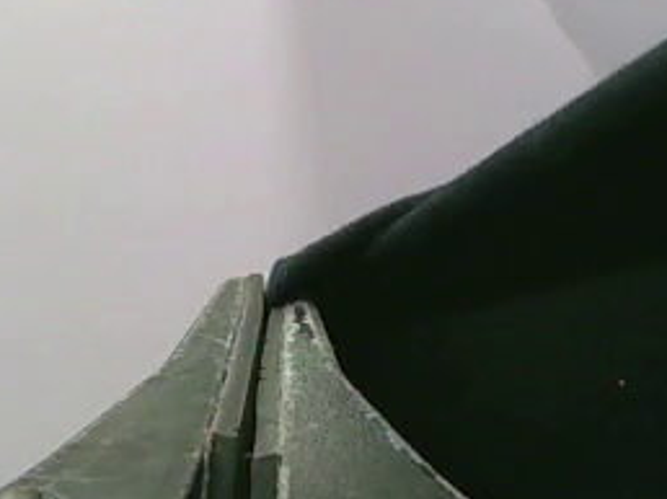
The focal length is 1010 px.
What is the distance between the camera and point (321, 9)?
594 mm

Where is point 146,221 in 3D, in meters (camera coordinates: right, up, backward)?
(-0.088, 0.014, -0.474)

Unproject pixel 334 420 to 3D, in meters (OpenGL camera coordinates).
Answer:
(0.000, -0.016, -0.096)

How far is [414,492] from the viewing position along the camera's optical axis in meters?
0.08

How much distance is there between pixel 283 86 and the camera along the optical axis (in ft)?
1.81

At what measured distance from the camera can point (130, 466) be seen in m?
0.08

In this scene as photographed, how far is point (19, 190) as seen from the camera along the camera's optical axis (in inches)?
17.52

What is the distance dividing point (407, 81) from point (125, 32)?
0.598 ft

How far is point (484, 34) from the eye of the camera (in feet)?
2.19

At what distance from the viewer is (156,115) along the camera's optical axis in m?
0.50

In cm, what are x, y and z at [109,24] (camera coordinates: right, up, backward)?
(-11.5, 11.5, -50.6)

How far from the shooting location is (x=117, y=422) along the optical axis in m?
0.09

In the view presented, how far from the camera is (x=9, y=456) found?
0.40 metres
